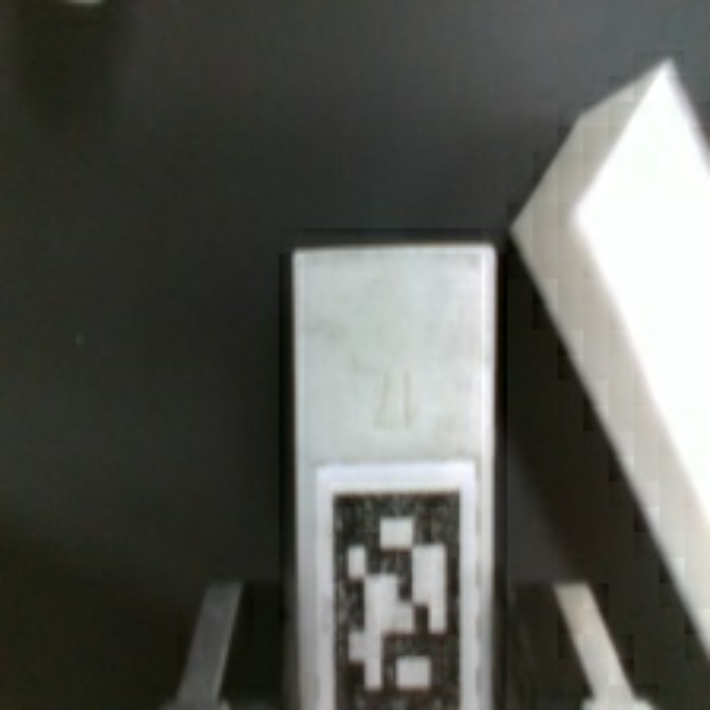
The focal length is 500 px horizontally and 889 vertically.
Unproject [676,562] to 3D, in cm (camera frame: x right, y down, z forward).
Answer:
(7.2, 2.7, 11.4)

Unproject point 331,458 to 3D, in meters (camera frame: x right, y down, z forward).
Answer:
(-0.004, 0.009, 0.071)

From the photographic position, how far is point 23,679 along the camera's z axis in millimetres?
115

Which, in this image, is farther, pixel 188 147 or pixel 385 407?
pixel 188 147

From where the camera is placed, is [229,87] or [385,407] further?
[229,87]

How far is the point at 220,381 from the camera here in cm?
11.2

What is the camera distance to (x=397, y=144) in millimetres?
111

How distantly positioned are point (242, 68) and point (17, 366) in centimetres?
6.2

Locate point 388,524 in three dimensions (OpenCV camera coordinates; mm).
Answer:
(4, 14, 72)

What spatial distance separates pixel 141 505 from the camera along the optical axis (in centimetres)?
11.3

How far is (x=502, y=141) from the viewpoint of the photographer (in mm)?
112

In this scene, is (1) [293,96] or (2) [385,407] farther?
(1) [293,96]

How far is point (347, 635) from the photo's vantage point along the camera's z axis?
0.237ft

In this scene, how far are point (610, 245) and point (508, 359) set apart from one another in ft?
0.111

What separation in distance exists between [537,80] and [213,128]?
7.1 cm

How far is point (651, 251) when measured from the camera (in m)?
0.084

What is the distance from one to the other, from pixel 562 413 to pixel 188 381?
8.5 cm

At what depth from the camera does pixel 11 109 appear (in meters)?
0.106

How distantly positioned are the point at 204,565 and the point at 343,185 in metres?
0.058

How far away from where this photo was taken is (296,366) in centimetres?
7.1

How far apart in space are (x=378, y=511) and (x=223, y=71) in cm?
6.7
